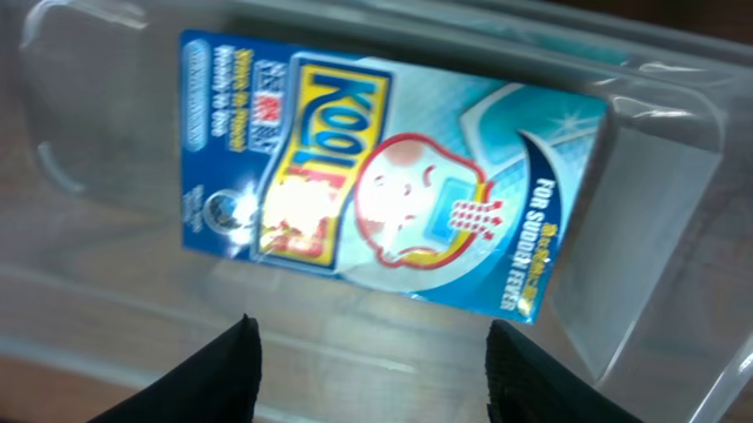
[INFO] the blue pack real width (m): 0.10
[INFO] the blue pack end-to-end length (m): 0.17
